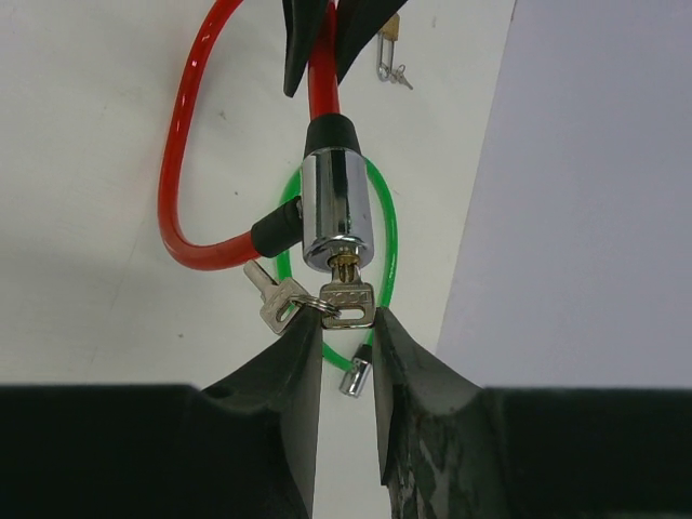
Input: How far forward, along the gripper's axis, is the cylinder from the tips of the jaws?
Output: Estimated 2cm.
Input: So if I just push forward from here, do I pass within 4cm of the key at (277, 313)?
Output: yes
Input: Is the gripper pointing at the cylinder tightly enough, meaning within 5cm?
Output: yes
